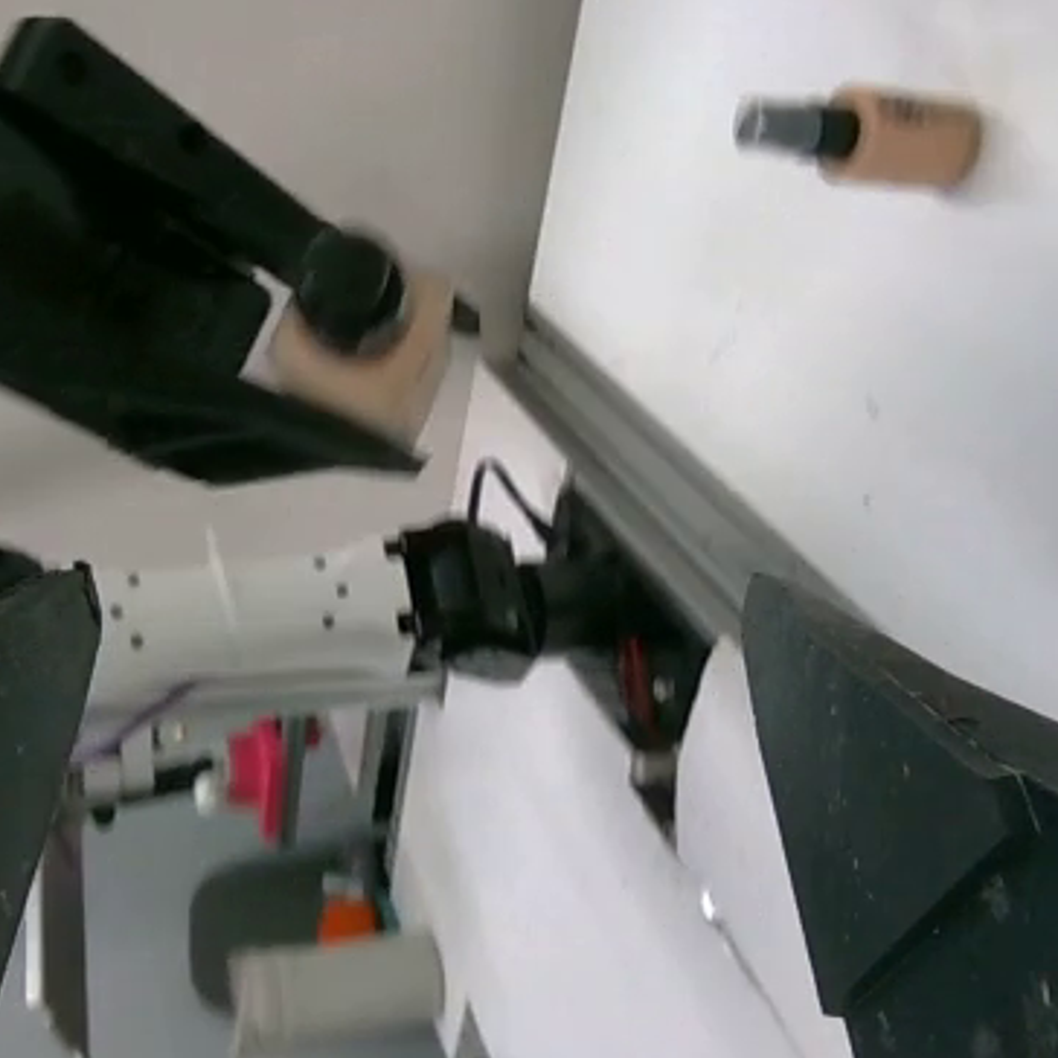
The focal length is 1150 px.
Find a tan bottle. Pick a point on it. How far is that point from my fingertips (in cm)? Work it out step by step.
Where the fingertips would meet: at (413, 598), depth ≈ 14.9 cm
Tan bottle: at (870, 138), depth ≈ 42.5 cm
Ahead = object depth − fingertip depth = 42.5 − 14.9 = 27.6 cm
Right of the fingertips ≈ 16.0 cm
Down from the fingertips ≈ -13.7 cm
Straight-line distance = √(ahead² + right² + down²) = √(27.6² + 16.0² + (-13.7)²) = 34.7 cm
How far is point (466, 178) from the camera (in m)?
0.86
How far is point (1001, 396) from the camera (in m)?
0.43
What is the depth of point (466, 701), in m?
0.99
